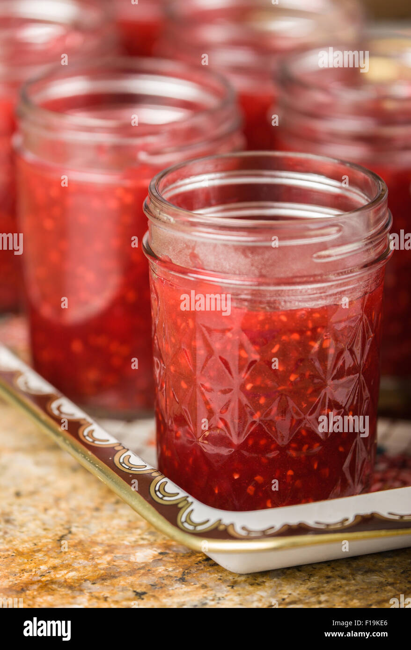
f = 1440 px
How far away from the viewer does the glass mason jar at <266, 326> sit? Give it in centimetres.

39.3 cm from the camera.

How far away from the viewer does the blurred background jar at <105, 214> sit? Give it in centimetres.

47.2 cm from the camera.

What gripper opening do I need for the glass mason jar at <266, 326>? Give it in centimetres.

The glass mason jar at <266, 326>: about 6.3 cm.

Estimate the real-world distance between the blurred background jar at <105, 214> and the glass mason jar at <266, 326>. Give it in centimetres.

Looks like 10.0 cm.

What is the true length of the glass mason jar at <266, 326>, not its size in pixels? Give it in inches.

close to 3.9 in

